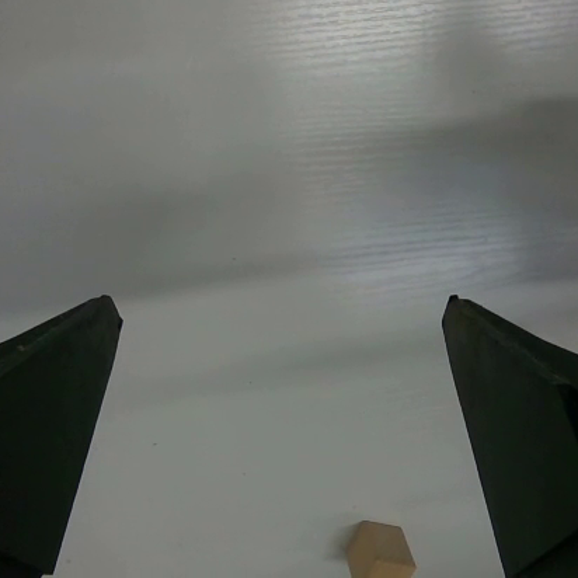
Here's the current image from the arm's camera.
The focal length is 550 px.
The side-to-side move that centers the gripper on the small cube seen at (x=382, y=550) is 5.6 centimetres to the right.
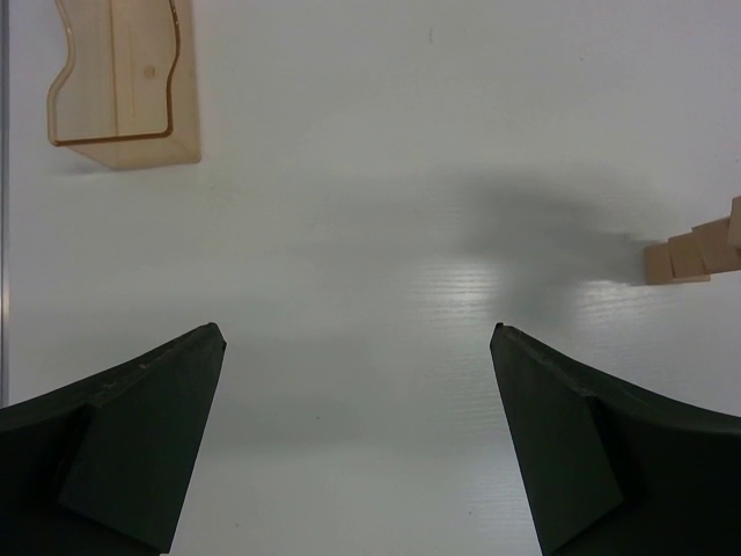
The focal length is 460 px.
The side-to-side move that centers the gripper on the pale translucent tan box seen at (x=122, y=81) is 19.1 centimetres to the left.
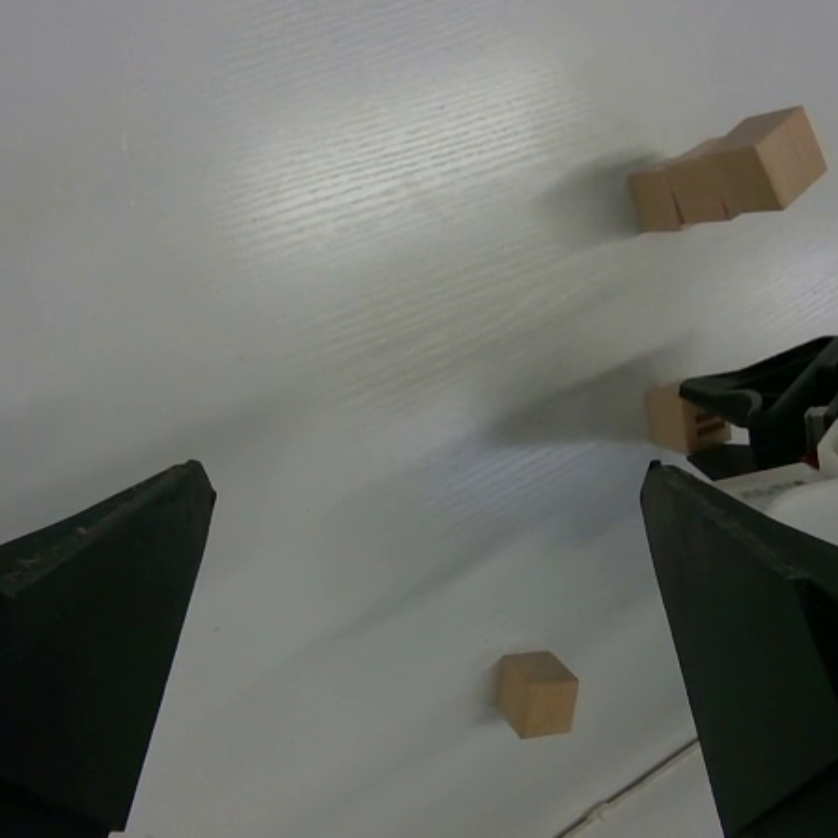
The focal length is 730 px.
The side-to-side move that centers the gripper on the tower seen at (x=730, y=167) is 12.1 centimetres to the right.
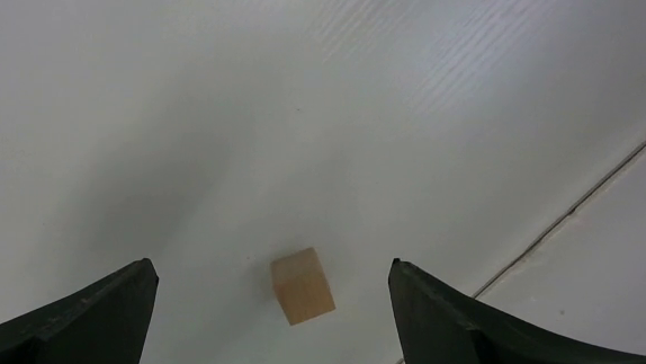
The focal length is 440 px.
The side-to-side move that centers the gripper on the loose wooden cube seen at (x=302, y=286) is 1.4 centimetres to the right.
